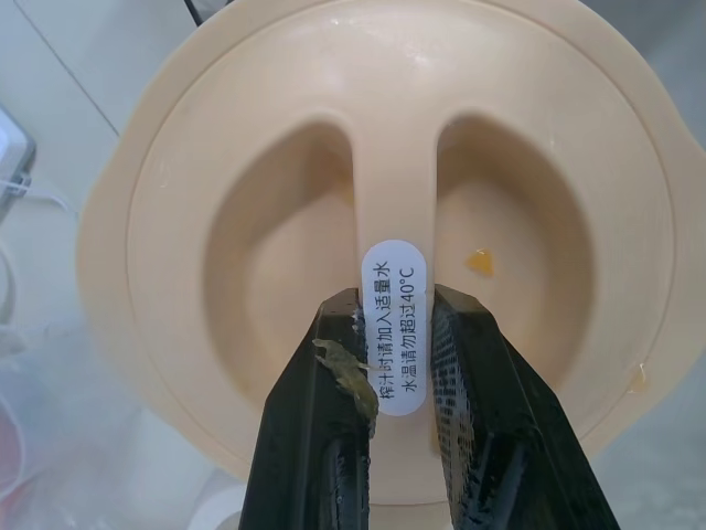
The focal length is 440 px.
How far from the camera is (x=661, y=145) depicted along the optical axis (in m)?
0.089

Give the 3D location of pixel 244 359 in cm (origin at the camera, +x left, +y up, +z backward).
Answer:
(2.7, -2.3, -11.1)

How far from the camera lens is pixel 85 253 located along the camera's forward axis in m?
0.100

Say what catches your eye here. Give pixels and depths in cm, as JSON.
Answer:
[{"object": "cream round lid", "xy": [375, 211], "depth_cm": 8.8}]

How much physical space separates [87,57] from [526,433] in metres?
0.386

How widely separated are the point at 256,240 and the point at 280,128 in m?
0.031

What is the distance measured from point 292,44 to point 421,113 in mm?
29

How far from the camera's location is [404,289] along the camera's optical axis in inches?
3.46

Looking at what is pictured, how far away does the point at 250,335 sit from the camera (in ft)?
0.371

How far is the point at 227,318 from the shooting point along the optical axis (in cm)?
10.8

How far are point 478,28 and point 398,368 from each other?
7.3 cm

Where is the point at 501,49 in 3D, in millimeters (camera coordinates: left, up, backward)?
(-31, 45, -87)

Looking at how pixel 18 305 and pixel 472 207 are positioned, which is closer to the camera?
pixel 472 207

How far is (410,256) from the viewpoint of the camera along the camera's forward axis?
0.087 metres

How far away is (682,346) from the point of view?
3.81 inches

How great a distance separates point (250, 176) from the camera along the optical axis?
94mm

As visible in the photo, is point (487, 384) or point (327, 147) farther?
point (327, 147)

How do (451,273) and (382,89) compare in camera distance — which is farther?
(451,273)
